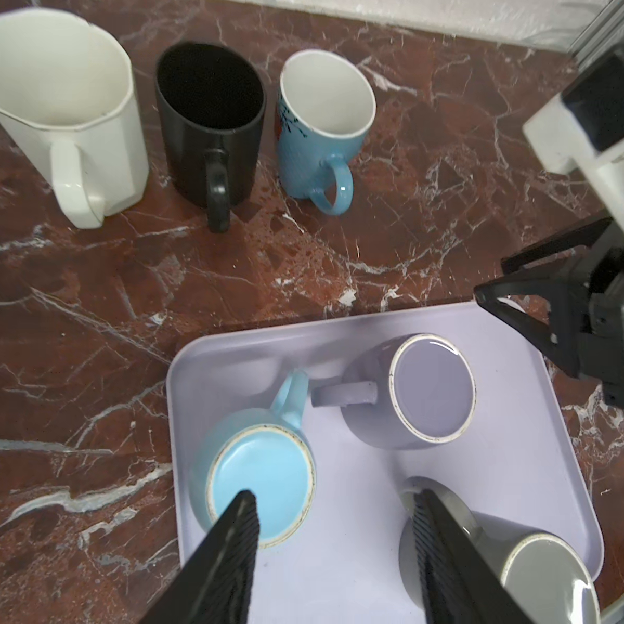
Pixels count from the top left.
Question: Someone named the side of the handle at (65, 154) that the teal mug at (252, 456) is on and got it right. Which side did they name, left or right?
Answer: Right

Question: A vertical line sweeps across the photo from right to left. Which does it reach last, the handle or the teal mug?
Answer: The handle

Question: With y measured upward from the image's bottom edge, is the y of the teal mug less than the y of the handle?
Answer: Yes

